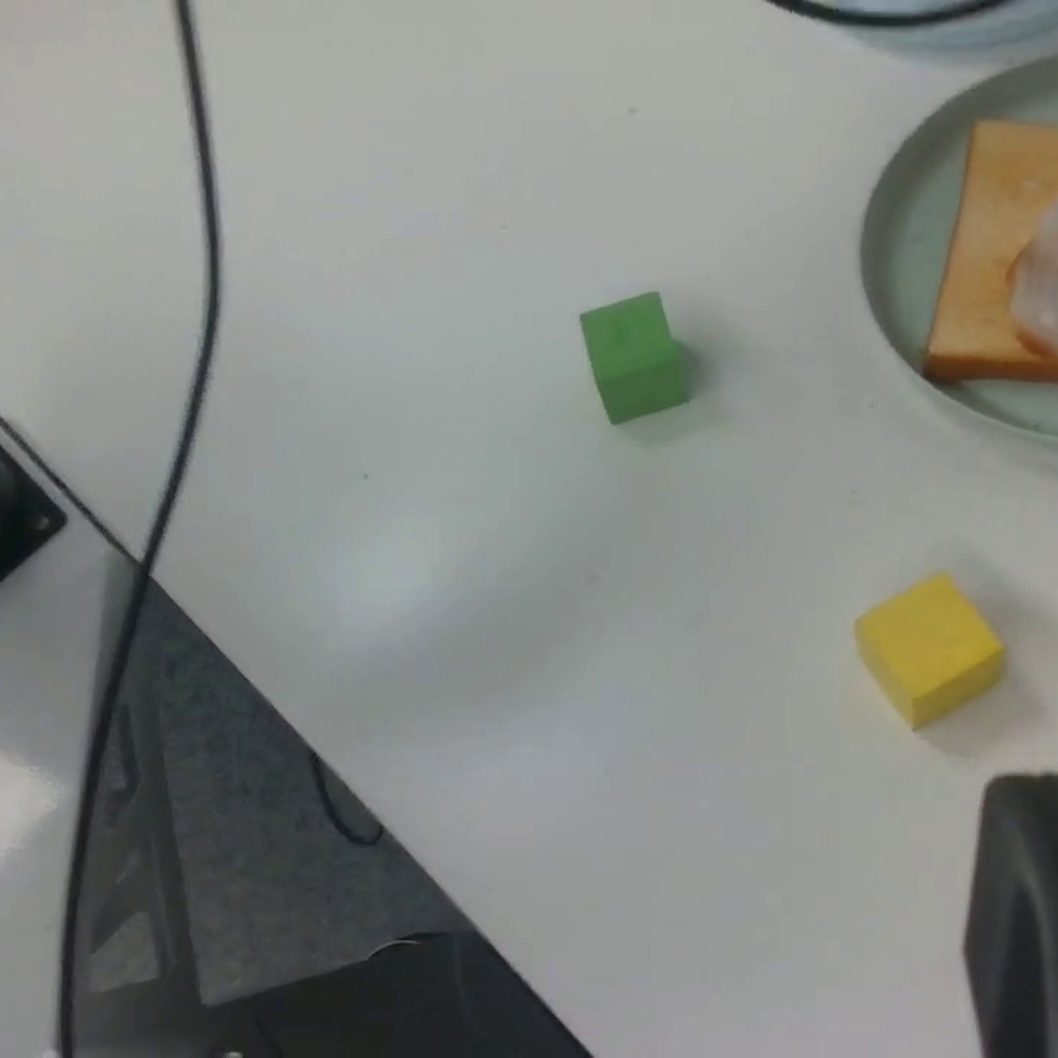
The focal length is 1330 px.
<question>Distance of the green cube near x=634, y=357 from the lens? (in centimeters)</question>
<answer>That's 52.9 centimeters.</answer>
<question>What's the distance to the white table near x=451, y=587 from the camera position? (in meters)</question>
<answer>Depth: 0.550 meters.</answer>
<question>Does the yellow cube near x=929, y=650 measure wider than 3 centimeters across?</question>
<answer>yes</answer>
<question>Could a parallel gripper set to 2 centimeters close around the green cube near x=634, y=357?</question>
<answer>no</answer>
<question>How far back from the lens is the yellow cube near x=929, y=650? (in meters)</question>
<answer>The yellow cube near x=929, y=650 sits about 0.449 meters away.</answer>
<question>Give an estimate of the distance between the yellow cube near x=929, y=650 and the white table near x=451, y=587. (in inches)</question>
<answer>It's about 7.7 inches.</answer>
